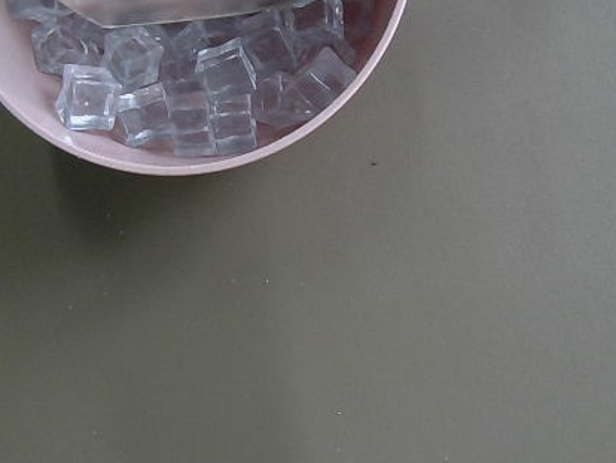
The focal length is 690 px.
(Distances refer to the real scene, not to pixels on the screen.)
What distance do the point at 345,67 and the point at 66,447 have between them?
0.247m

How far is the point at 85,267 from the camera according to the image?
0.375 metres

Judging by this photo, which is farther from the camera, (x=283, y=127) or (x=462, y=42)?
(x=462, y=42)

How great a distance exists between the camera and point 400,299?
361 mm

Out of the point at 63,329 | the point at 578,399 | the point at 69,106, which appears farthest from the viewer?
the point at 63,329

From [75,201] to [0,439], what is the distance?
13.3 centimetres

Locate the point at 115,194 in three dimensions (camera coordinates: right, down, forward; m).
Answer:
(-0.105, -0.020, 0.376)

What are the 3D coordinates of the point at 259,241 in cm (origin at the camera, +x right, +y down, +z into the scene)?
(-2.6, 0.6, 36.8)

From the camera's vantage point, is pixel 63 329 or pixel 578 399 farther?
pixel 63 329

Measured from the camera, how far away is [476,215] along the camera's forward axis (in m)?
0.360

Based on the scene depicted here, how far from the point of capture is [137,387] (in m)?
0.370

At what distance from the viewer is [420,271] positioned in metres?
0.361

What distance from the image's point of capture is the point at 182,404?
36.8cm

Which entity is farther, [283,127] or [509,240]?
[509,240]

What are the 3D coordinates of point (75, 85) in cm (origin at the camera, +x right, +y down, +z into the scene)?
(-10.4, -6.5, 30.9)

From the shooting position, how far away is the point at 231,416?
14.38 inches

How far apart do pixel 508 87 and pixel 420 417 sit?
0.179 m

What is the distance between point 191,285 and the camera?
1.215 ft

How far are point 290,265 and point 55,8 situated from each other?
0.170m

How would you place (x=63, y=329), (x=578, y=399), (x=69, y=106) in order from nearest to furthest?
(x=69, y=106)
(x=578, y=399)
(x=63, y=329)

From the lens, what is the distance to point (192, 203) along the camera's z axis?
1.221ft

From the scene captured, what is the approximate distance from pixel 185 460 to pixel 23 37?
0.227 meters

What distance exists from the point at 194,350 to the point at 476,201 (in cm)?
16.9
